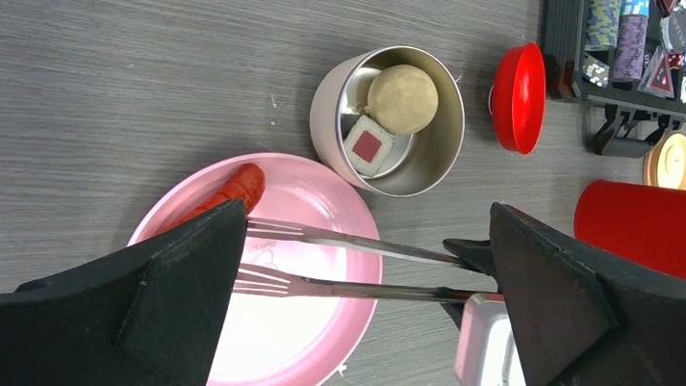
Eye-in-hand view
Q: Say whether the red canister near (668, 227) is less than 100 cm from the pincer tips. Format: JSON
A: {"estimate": true}
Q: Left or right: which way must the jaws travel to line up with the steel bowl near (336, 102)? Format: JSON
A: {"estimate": "left"}
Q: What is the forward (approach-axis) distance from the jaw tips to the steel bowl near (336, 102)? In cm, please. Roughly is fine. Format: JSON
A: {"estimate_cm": 13}
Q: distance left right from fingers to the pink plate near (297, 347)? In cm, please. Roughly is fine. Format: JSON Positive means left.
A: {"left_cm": 6}
